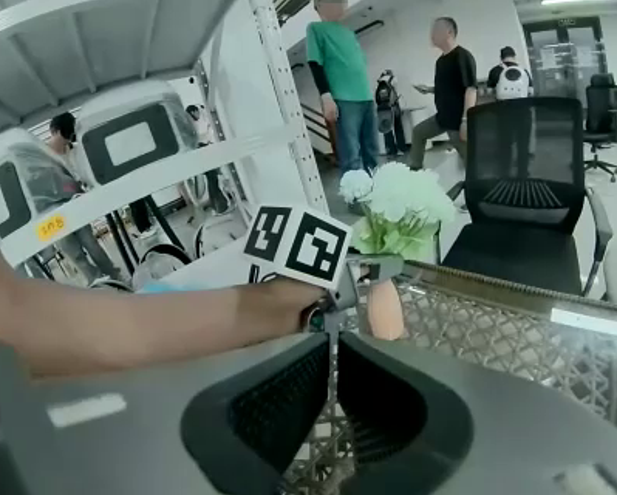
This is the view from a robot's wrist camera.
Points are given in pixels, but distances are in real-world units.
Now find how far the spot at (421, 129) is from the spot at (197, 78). I'd say 80.2 inches.
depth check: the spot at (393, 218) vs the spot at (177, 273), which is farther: I'd go with the spot at (177, 273).
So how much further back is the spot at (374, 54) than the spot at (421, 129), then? About 46.2 inches further away.
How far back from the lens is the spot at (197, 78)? Approximately 33.4 inches.
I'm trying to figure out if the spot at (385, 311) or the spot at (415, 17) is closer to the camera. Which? The closer one is the spot at (385, 311).
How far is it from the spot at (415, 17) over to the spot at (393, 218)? The distance is about 174.1 inches.
